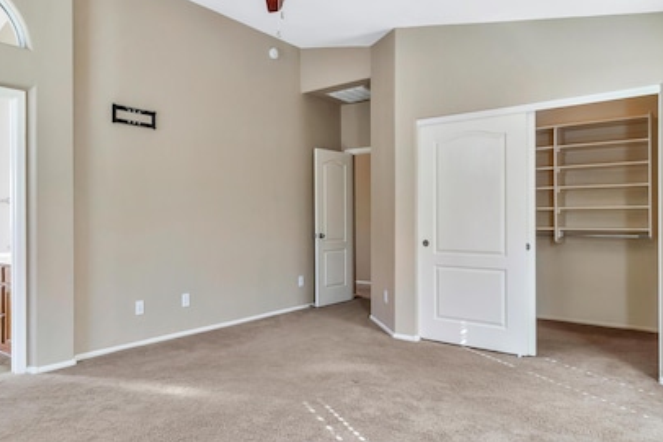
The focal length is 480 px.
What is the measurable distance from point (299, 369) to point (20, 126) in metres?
2.75

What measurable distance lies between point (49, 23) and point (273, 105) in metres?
2.68

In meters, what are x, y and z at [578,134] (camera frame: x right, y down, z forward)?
(2.68, -0.95, 5.63)

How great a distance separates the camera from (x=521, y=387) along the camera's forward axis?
3451mm

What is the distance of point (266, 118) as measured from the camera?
5.53 meters

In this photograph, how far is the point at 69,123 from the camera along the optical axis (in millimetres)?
3451

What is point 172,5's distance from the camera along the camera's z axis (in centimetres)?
436

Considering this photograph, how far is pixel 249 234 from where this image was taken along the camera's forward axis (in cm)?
527

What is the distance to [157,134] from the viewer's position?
4.26m

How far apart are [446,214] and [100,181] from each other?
309 cm

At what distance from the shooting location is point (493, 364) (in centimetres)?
397

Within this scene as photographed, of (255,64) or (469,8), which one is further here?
(255,64)

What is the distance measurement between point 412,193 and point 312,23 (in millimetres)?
1968

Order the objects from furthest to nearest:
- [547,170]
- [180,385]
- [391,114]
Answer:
[547,170] → [391,114] → [180,385]

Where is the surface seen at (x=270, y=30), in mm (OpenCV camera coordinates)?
(-714, -2139, 5331)

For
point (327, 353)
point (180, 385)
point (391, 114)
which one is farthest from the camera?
point (391, 114)

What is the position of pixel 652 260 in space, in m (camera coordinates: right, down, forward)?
(3.21, 0.41, 5.26)

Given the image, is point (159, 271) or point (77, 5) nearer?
point (77, 5)

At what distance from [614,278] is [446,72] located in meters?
2.88

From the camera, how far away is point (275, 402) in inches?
117

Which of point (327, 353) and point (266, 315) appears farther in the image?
point (266, 315)

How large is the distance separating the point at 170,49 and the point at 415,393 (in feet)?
11.9

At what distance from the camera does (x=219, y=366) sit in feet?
11.9
